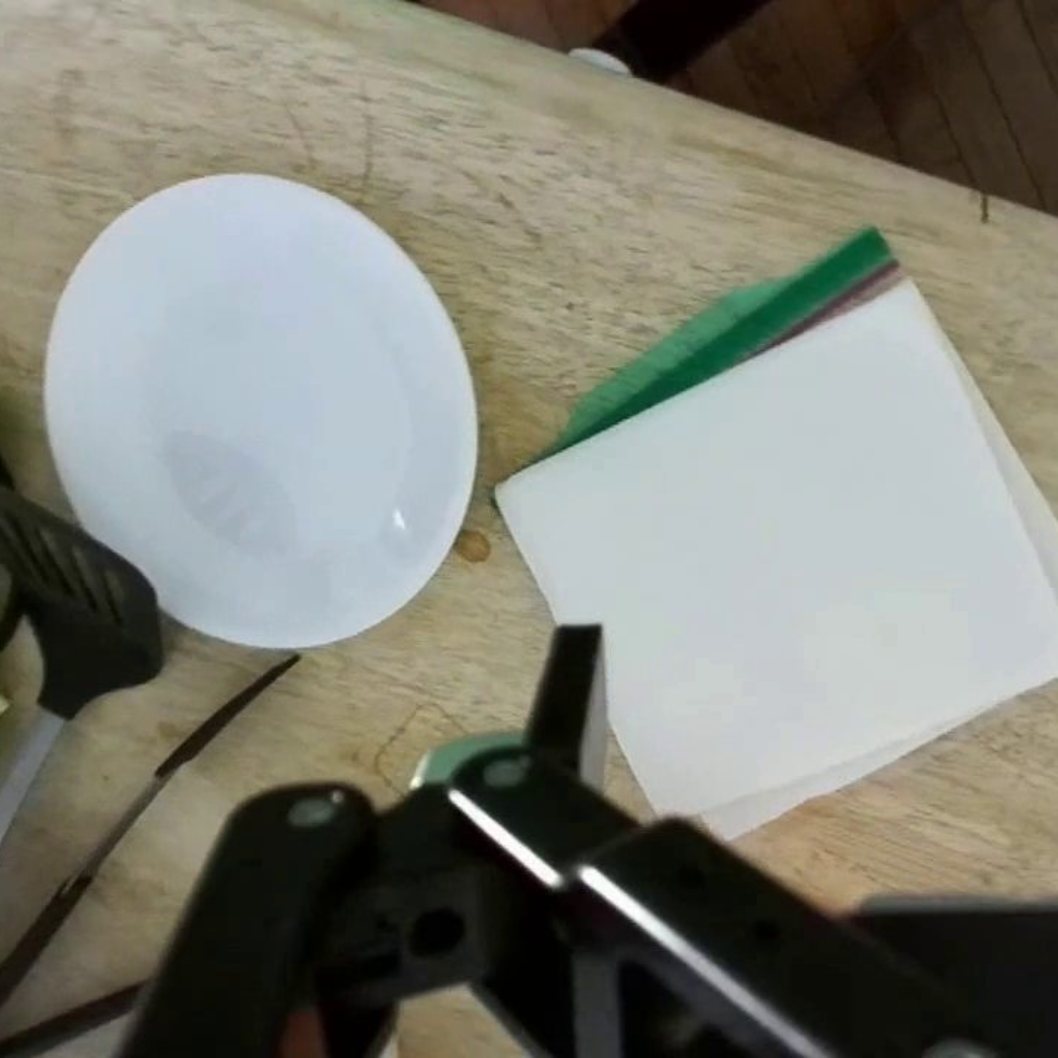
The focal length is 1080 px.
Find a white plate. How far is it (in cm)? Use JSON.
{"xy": [262, 413], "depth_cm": 40.1}
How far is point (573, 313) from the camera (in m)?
0.379
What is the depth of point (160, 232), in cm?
38.9
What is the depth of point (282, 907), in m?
0.094
